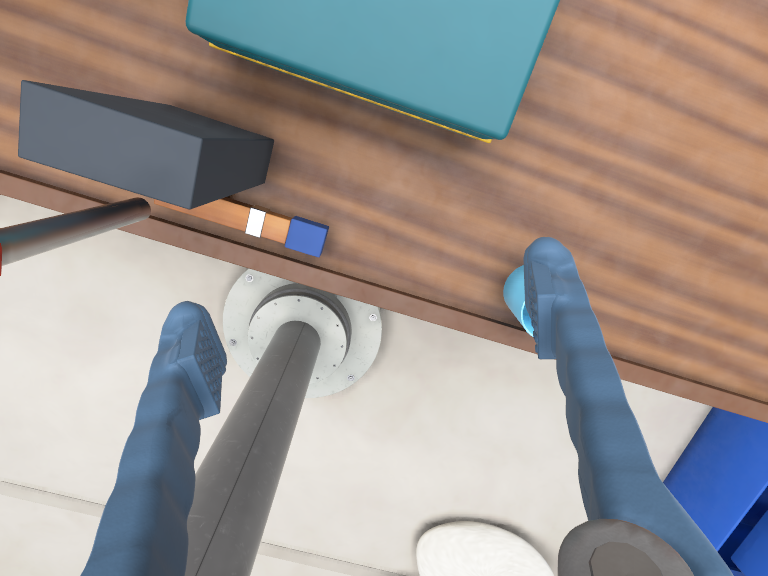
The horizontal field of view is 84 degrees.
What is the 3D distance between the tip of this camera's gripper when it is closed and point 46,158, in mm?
333

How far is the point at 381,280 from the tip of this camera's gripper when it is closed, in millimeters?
455

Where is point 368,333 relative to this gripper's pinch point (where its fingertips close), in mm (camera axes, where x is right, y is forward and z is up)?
(-47, 1287, -149)

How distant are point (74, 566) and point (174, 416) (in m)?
2.474

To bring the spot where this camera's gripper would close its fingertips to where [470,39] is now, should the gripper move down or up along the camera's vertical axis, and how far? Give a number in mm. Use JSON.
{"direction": "up", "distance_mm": 248}

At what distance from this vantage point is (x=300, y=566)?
73.76 inches

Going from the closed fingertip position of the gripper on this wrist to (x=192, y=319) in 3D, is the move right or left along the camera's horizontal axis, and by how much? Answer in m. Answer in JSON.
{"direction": "left", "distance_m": 0.065}

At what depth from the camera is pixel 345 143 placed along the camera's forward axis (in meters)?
0.569

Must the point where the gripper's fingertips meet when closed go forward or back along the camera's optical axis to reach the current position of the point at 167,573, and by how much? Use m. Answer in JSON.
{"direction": "back", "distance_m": 0.089}

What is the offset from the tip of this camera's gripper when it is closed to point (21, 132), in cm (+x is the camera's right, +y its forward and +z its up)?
(-28.0, 16.2, 12.9)

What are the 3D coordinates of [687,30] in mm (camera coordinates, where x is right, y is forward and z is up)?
(373, 527, 316)

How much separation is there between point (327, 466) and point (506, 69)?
1.611m

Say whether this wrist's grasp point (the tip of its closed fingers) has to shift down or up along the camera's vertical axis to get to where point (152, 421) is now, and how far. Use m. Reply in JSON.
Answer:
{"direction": "down", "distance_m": 0.030}

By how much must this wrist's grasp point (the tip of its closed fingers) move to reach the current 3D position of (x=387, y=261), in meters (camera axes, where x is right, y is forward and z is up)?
(0.011, 0.445, 0.045)

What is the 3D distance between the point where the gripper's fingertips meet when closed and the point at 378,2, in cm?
36.0

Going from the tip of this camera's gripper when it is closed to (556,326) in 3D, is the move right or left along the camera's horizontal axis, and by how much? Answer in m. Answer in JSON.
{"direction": "right", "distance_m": 0.057}

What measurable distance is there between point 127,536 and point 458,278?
0.572 meters

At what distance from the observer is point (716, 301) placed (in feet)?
2.108

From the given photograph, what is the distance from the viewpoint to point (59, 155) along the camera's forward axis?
345 millimetres

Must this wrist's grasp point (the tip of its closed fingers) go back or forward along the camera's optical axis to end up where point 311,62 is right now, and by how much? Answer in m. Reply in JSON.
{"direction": "forward", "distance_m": 0.247}
